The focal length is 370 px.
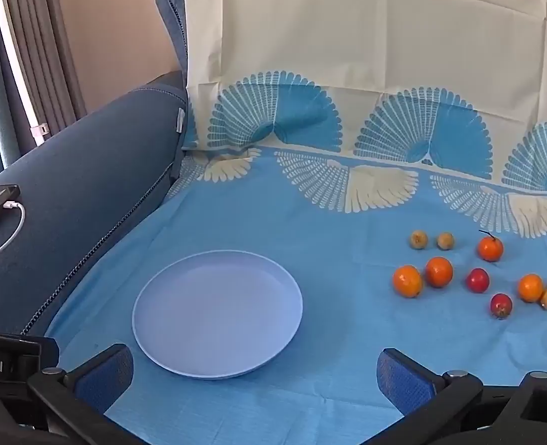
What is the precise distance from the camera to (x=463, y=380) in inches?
3.24

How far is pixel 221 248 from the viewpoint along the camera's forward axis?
1.729 ft

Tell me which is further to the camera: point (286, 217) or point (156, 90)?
point (156, 90)

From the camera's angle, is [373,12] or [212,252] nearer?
[212,252]

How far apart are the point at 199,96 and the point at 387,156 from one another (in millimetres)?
372

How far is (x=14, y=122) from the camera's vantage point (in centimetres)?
77.0

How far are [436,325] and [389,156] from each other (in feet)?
1.21

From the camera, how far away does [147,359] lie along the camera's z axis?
37.1 centimetres

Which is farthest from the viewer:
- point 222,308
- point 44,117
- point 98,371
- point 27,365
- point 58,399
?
point 44,117

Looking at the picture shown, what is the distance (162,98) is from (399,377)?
0.72 m

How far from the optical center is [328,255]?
505 millimetres

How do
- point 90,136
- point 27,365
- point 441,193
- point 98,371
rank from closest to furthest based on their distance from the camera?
point 98,371 < point 27,365 < point 90,136 < point 441,193

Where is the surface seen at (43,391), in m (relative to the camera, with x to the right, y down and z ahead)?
(-0.054, 0.039, 0.070)

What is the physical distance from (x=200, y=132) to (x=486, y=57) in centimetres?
56.2

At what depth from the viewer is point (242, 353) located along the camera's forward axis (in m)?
0.37

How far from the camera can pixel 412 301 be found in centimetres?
42.7

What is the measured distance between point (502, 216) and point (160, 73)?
87.5 cm

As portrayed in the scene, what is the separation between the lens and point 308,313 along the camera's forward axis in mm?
427

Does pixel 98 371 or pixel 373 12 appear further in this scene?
pixel 373 12

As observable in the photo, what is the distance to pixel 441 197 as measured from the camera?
0.60m

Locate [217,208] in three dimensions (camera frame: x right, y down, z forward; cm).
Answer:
(-8.9, -2.3, 59.7)

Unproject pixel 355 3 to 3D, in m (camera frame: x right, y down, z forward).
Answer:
(0.149, -0.395, 0.579)

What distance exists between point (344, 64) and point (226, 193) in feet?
1.03
